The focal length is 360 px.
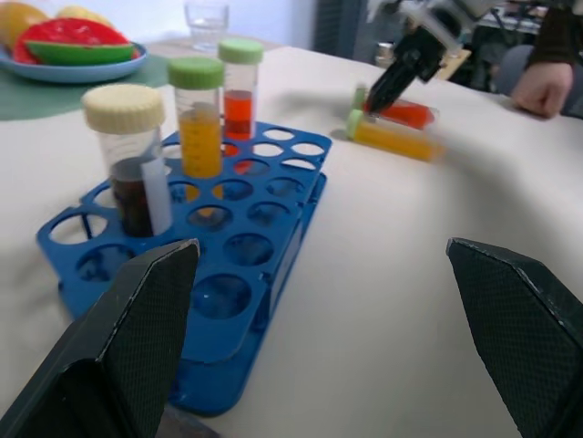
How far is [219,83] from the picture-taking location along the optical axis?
0.722ft

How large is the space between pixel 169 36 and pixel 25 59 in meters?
0.364

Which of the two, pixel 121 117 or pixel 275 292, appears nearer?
pixel 121 117

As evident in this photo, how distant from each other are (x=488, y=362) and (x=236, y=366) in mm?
124

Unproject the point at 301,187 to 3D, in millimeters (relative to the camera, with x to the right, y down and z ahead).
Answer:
(7, -23, 246)

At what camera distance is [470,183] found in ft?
1.178

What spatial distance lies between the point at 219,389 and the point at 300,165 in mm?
173

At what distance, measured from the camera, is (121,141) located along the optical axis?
0.164 m

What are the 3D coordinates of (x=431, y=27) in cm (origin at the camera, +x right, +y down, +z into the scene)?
(15.2, -21.1, 38.6)

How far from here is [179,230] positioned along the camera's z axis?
0.651 feet

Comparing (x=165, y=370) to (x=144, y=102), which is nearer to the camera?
(x=165, y=370)

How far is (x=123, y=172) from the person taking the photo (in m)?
0.173

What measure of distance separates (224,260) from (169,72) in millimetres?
119

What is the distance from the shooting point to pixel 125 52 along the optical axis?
499mm

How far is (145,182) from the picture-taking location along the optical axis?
17.8 centimetres

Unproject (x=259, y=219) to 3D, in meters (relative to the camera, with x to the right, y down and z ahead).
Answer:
(-0.020, -0.001, 0.220)

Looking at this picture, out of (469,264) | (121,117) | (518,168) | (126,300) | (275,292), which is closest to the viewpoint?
(126,300)

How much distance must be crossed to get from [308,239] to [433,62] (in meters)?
0.290

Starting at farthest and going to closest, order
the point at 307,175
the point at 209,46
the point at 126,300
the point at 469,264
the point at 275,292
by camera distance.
the point at 209,46 → the point at 307,175 → the point at 275,292 → the point at 469,264 → the point at 126,300

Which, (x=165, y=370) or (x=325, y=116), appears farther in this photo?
(x=325, y=116)

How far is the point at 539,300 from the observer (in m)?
0.065

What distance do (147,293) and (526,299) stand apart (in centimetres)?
7.4

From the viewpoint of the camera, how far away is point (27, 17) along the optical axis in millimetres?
493
